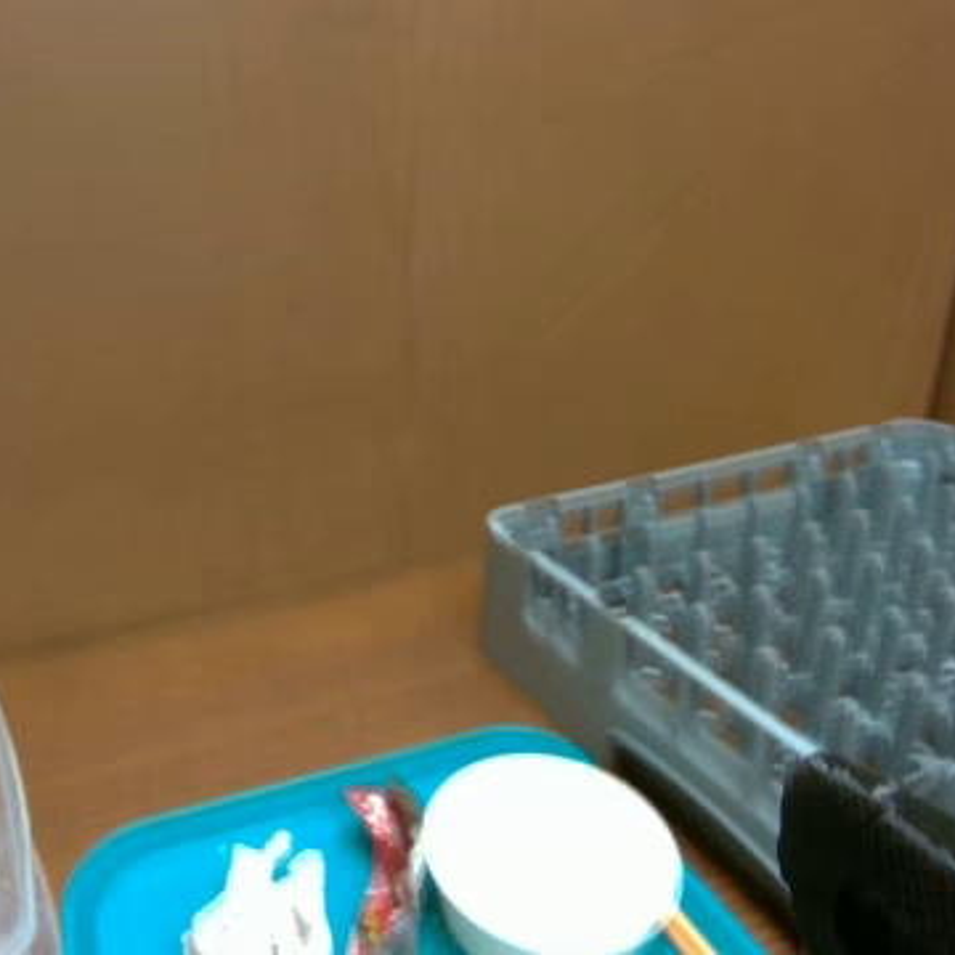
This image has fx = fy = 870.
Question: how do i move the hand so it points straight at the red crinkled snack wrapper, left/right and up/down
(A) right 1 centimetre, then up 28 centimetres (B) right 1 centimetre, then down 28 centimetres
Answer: B

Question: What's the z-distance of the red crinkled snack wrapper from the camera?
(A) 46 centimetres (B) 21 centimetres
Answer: A

